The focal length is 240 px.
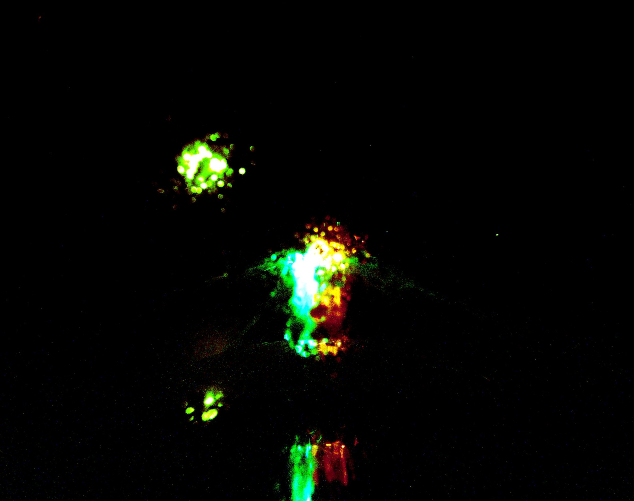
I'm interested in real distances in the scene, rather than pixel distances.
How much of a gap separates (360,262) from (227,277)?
11166mm

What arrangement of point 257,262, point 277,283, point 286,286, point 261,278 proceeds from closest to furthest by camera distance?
point 286,286, point 277,283, point 261,278, point 257,262

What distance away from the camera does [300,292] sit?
8301mm

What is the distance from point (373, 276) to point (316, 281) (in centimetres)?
323

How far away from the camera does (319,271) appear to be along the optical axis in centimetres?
1350

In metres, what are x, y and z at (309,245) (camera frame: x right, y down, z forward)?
(-3.17, -0.86, 61.72)

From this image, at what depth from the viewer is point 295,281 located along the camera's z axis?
36.9 ft

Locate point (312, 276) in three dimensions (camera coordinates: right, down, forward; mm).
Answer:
(-473, 1510, 13074)

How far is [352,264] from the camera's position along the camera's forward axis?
21.1 meters

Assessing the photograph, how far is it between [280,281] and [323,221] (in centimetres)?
6331

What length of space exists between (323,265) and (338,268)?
838 mm

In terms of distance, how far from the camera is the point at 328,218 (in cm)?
7374

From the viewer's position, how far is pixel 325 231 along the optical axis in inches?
2900

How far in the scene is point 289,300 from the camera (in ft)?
23.6

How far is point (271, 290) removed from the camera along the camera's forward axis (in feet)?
29.5

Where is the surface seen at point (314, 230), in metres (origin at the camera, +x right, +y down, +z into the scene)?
(-2.15, -5.93, 74.45)

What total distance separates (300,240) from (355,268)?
4499cm

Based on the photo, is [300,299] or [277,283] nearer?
[300,299]

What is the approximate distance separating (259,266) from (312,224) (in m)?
51.9

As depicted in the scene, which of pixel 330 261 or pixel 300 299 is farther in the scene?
pixel 330 261

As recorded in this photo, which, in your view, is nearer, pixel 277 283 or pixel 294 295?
pixel 294 295

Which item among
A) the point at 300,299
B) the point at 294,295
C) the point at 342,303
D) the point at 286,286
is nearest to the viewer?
the point at 342,303

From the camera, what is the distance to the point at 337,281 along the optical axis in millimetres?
10976
